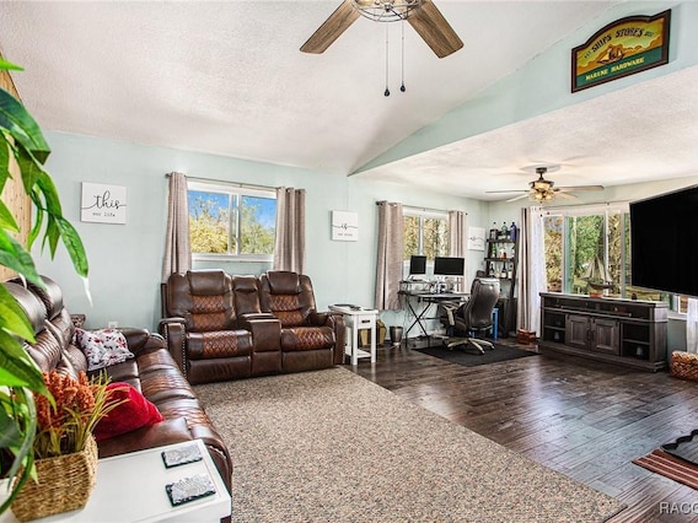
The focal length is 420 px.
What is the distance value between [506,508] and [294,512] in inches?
40.9

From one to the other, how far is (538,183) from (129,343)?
4602 millimetres

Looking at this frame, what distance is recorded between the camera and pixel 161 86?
3.60 meters

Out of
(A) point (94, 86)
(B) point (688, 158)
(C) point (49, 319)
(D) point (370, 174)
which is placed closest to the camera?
(C) point (49, 319)

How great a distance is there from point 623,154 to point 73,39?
4.91 meters

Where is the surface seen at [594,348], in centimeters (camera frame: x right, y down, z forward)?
(318, 112, 538)

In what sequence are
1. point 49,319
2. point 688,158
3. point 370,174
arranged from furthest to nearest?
point 370,174, point 688,158, point 49,319

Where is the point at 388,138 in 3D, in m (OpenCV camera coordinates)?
(0.47, -1.43, 4.85)

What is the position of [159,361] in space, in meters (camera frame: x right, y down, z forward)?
(-1.42, 0.75, 3.19)

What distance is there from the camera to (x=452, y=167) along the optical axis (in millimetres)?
5142

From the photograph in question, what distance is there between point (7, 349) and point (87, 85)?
3.67 m

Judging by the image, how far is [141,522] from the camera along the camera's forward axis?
3.25ft

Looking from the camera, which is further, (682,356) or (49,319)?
(682,356)

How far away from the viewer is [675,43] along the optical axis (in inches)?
101

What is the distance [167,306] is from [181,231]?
0.84m

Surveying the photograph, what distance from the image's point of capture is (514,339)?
22.0 feet

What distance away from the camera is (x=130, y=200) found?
4558 mm

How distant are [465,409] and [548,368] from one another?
1.99 meters

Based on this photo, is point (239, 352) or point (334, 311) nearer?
point (239, 352)

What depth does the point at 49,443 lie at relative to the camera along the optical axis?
103cm

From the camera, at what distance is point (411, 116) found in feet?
14.3

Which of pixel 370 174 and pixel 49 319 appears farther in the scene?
pixel 370 174

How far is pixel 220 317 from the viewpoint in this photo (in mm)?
4605
